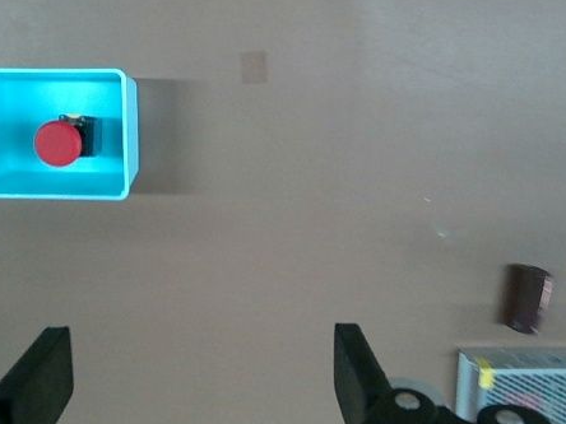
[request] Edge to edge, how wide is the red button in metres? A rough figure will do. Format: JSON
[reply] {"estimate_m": 0.04}
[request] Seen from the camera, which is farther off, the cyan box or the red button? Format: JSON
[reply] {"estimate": "cyan box"}
